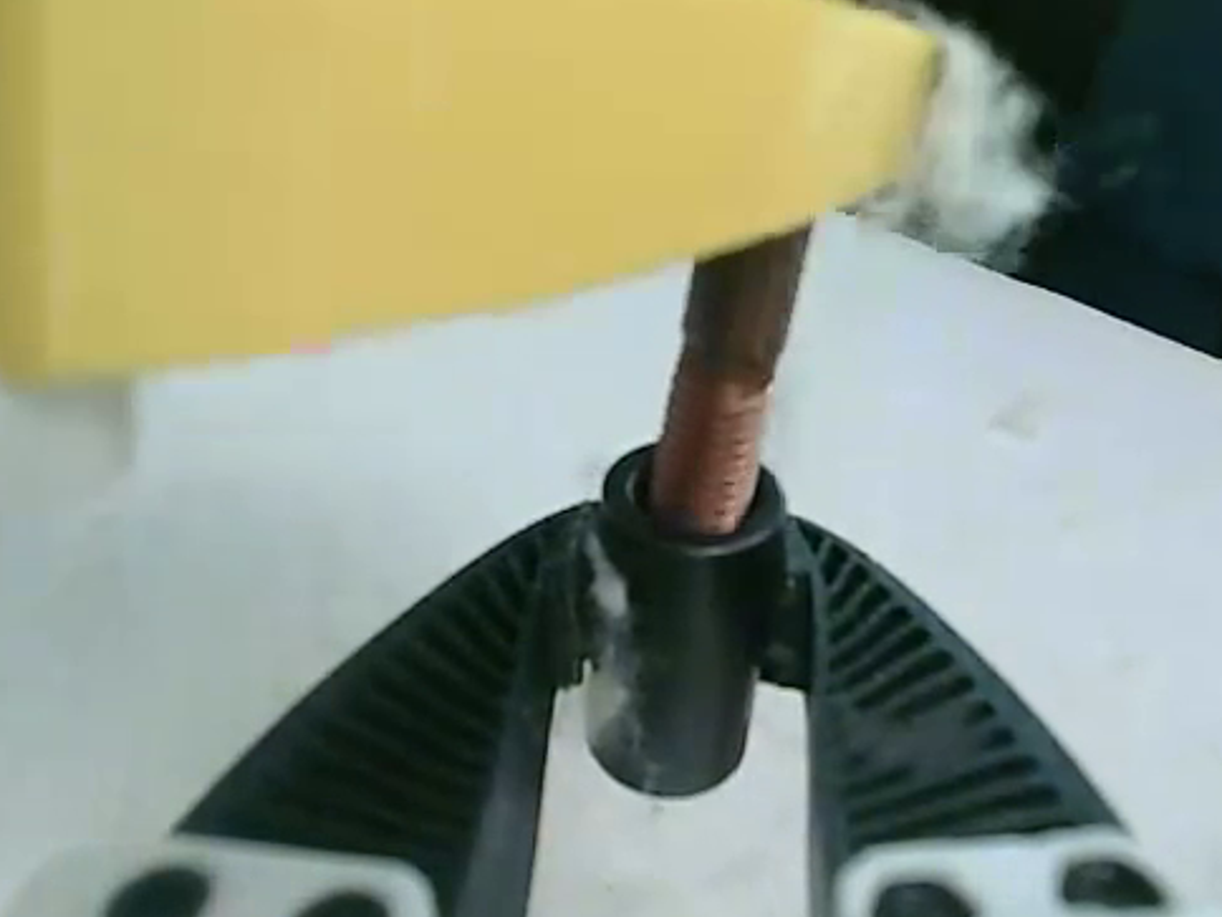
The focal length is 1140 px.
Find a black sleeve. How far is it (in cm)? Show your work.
Position in the image: (685, 640)
Edges: (582, 607), (770, 644)
Apparent span = √((770 - 582)² + (644 - 607)²) = 192 px
Physical span ≈ 2.1 cm
Depth = focal length × physical span / apparent span = 1140 × 2.1 / 192 = 12.5 cm
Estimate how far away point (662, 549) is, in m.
0.112
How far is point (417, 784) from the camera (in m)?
0.088
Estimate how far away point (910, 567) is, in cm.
31.4
